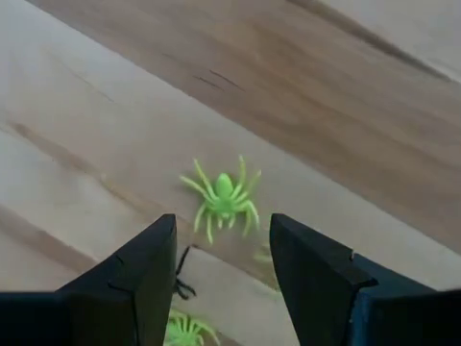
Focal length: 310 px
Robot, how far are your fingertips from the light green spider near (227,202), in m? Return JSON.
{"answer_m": 0.013}
